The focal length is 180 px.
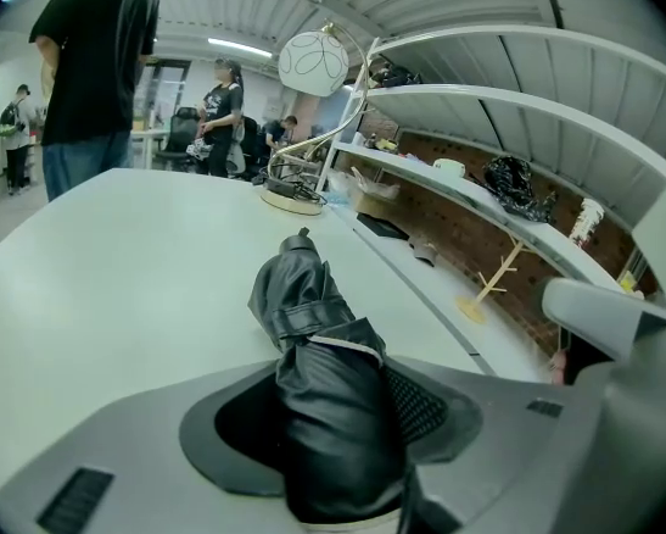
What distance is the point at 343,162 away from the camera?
2.19m

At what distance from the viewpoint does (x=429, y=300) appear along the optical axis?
0.68 m

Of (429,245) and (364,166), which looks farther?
(364,166)

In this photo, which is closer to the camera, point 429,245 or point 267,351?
point 267,351

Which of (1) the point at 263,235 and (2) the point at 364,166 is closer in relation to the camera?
(1) the point at 263,235

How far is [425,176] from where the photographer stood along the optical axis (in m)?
0.71

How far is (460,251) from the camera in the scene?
1140 millimetres

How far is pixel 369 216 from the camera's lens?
1.13 metres

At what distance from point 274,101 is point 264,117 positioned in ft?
1.61

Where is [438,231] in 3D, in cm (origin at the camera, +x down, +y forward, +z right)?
(-27.2, 127.2, 79.9)

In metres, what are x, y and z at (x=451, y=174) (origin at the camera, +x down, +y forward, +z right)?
(-0.364, 0.615, 0.467)

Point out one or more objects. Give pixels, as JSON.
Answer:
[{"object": "umbrella", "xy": [330, 373]}]

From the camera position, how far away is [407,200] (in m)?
1.50

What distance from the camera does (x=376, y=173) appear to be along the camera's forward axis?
66.68 inches

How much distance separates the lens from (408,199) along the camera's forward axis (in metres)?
1.49

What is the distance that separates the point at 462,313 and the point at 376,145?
3.155ft

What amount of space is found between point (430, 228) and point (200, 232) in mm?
1485

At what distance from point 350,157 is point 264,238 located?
230.1cm
